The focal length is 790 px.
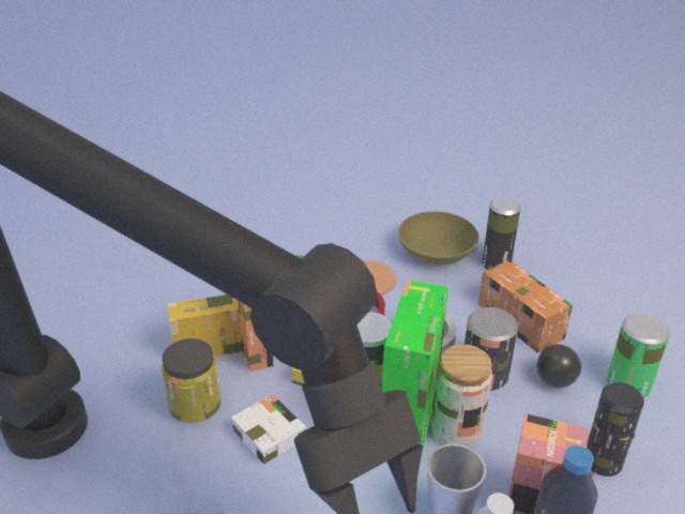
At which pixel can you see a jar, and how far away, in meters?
(461, 395), 1.042 meters

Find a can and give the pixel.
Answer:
(493, 339)

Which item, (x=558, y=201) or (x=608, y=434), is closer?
(x=608, y=434)

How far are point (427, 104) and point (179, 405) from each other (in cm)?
113.3

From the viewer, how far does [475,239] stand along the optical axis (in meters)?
1.452

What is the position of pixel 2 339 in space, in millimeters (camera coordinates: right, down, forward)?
(-426, 104, 993)

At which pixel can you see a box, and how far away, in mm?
[416, 348], 976 mm

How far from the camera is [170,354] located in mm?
1109

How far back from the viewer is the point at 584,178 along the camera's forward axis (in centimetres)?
169.8

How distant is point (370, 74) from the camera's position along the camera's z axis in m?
2.122

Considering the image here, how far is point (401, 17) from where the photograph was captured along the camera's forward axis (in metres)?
2.464

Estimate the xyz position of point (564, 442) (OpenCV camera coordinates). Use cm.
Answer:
(26.8, 22.4, 95.7)

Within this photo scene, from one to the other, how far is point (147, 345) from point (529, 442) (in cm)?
63.2

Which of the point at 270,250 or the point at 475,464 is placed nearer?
the point at 270,250

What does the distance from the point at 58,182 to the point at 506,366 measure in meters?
0.697

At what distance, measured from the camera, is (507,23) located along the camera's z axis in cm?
243.2

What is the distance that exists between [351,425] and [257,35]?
1.804 metres

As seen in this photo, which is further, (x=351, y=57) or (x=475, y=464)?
(x=351, y=57)

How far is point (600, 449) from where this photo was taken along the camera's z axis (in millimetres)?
1045

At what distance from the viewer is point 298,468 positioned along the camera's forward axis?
108.2cm
